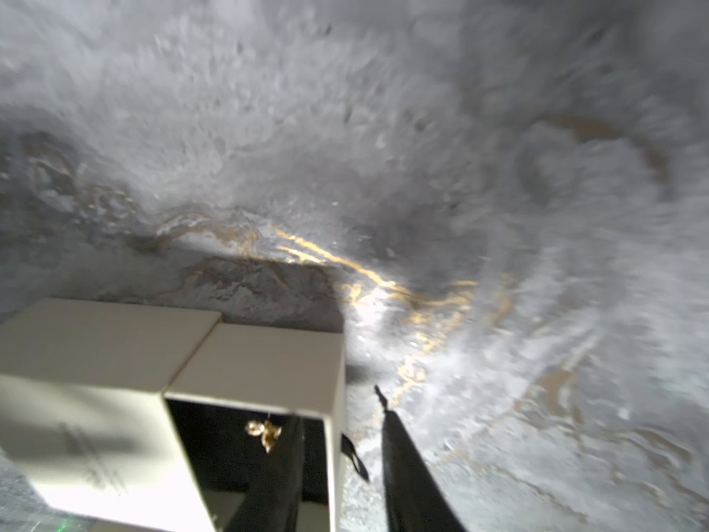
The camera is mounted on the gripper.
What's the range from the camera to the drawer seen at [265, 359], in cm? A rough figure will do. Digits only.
10
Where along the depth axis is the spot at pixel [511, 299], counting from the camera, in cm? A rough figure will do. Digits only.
10
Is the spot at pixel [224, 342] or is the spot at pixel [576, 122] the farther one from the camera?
spot at pixel [224, 342]
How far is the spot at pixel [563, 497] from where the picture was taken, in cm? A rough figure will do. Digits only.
14
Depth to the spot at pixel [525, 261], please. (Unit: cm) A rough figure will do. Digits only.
9
